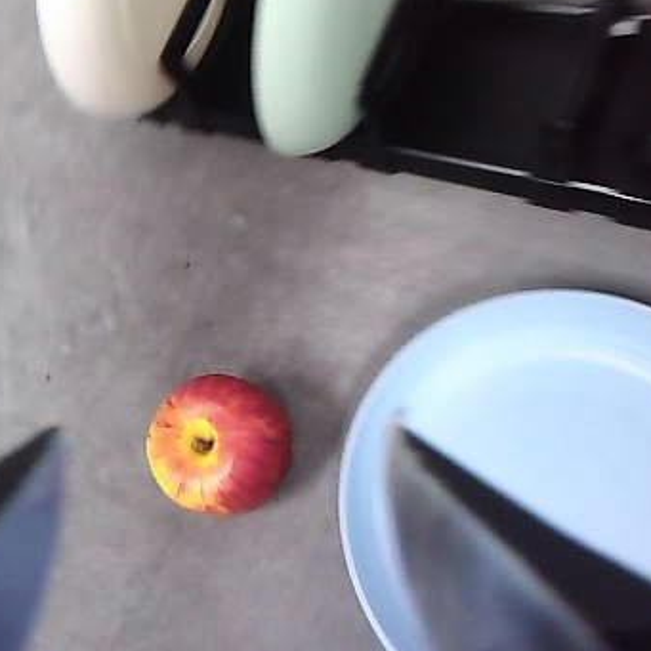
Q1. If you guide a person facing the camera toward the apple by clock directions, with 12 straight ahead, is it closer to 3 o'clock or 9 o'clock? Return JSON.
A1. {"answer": "3 o'clock"}

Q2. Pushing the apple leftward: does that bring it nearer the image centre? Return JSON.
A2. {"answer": "no"}

